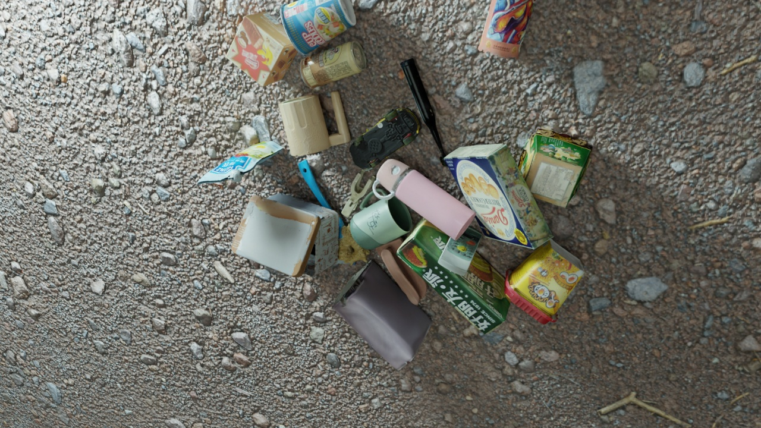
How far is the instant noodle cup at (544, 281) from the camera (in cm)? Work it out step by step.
Edges: (565, 249), (521, 308)
Real size across the line of sight ≈ 13.9 cm
Apparent size = sqrt((565 - 521)^2 + (308 - 249)^2) = 74 px
Focal length ≈ 550 px
Depth = focal length * real size / apparent size = 550 * 13.9 / 74 = 103.3 cm
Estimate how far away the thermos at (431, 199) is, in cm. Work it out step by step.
Edges: (381, 165), (467, 228)
Real size across the line of sight ≈ 20.4 cm
Apparent size = sqrt((467 - 381)^2 + (228 - 165)^2) = 107 px
Depth = focal length * real size / apparent size = 550 * 20.4 / 107 = 104.9 cm
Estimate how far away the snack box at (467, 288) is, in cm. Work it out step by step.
Edges: (409, 233), (505, 319)
Real size across the line of sight ≈ 25.4 cm
Apparent size = sqrt((505 - 409)^2 + (319 - 233)^2) = 129 px
Depth = focal length * real size / apparent size = 550 * 25.4 / 129 = 108.3 cm
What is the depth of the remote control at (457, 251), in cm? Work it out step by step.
Edges: (471, 227), (451, 272)
Real size across the line of sight ≈ 9.4 cm
Apparent size = sqrt((471 - 451)^2 + (272 - 227)^2) = 49 px
Depth = focal length * real size / apparent size = 550 * 9.4 / 49 = 105.5 cm
